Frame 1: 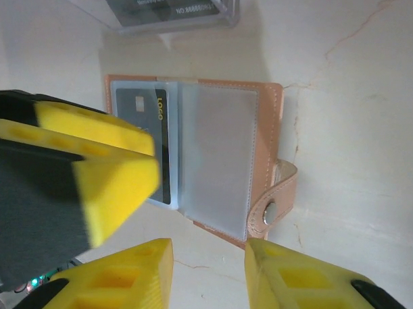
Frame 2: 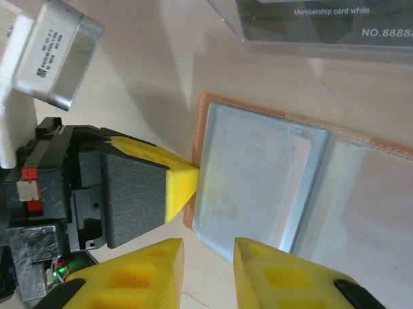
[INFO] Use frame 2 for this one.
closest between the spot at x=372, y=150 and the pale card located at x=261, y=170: The spot at x=372, y=150.
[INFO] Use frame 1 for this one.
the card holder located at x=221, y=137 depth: 16.0 centimeters.
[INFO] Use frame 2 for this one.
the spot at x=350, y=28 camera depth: 11.5 centimeters.
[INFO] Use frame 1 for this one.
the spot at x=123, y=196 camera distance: 10.3 centimeters.
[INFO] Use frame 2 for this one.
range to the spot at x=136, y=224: 15.3 centimeters.
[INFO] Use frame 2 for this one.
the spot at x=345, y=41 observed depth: 11.9 centimeters.
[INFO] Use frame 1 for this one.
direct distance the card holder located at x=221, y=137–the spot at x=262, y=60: 4.9 centimeters.
